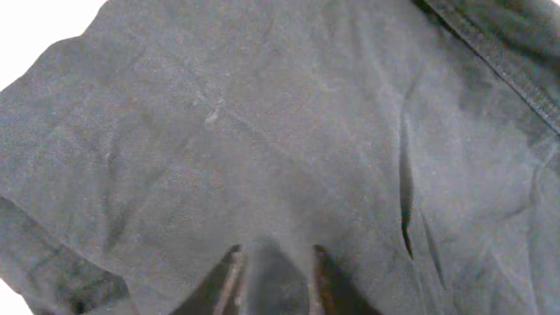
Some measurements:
viewer distance to the spot at 95,271: 14.4 cm.
the spot at 183,117 distance from lens: 17.5 cm.
the spot at 33,104 distance to camera: 15.4 cm.
camera depth of the spot at 26,53: 15.6 cm.
spatial distance the spot at 183,117 to the spot at 26,53: 8.9 cm.
